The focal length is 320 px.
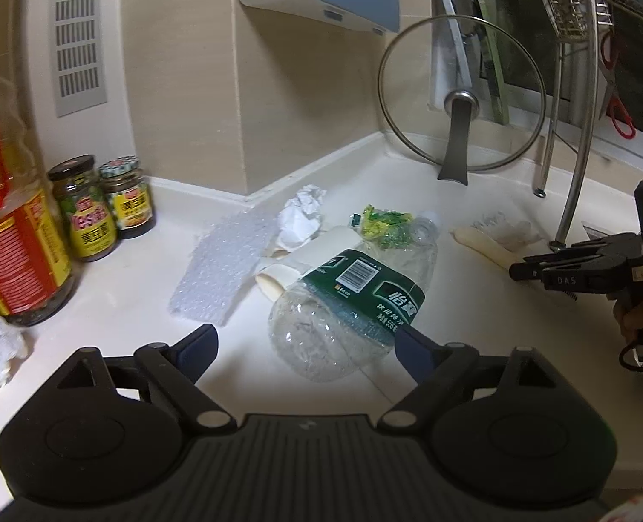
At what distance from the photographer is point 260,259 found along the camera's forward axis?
0.28 m

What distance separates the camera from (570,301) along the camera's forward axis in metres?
0.27

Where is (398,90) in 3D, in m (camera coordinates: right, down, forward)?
(0.172, -0.369, 0.611)

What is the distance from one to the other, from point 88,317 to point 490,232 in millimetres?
464

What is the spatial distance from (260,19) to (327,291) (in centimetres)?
27.9

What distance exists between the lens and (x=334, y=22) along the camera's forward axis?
0.35 m

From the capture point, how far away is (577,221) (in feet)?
1.47

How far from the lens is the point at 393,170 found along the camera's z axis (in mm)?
594

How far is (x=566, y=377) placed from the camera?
196 millimetres

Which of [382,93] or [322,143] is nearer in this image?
[322,143]

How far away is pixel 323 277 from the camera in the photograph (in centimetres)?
26.2

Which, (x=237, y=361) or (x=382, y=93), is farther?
(x=382, y=93)

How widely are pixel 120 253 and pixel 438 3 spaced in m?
0.75

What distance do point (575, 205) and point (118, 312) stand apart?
0.55m

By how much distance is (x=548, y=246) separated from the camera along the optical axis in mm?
372

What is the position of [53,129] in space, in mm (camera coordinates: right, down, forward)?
(-342, -166, 273)

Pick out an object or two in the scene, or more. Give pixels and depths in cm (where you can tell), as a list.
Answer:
- white counter (115, 305): 27.0 cm
- paper ball (303, 215): 34.0 cm
- glass lid (464, 96)
- oil bottle (13, 236)
- crushed clear bottle (344, 307)
- pale peel strip (481, 246): 35.8 cm
